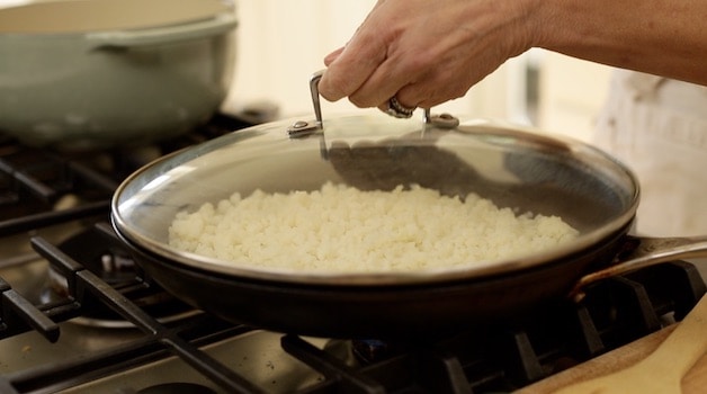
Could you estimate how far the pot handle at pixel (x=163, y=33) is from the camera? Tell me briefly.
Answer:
Estimated at 97.1cm.
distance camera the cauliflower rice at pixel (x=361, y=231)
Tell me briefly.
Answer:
It's 78.7cm away.
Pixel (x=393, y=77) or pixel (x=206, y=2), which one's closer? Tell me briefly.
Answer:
Pixel (x=393, y=77) is nearer.
